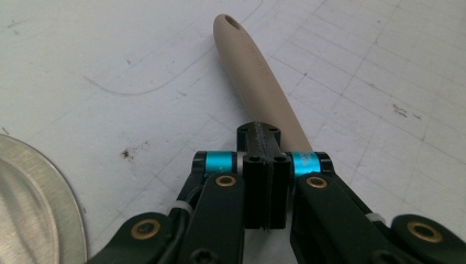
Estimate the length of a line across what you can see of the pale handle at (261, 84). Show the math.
Real span ~ 1.7 cm
Edge pixels: (241, 96), (274, 78)
Apparent span = sqrt((274 - 241)**2 + (96 - 78)**2) = 38 px
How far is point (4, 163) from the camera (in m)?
0.099
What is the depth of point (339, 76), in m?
0.144
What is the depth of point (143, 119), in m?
0.118
